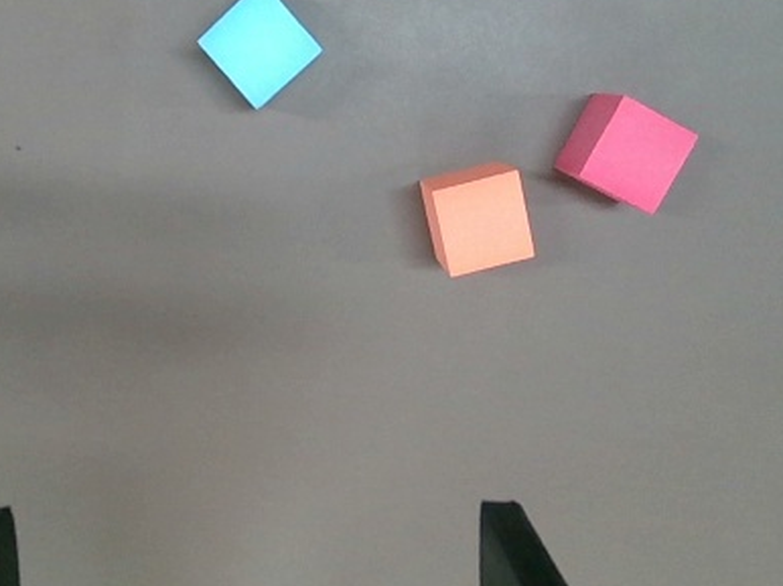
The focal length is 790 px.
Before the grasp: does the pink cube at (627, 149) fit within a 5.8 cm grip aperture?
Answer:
No
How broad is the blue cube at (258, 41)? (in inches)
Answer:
About 2.4 in
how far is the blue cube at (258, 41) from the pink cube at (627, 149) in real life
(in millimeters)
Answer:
About 259 mm
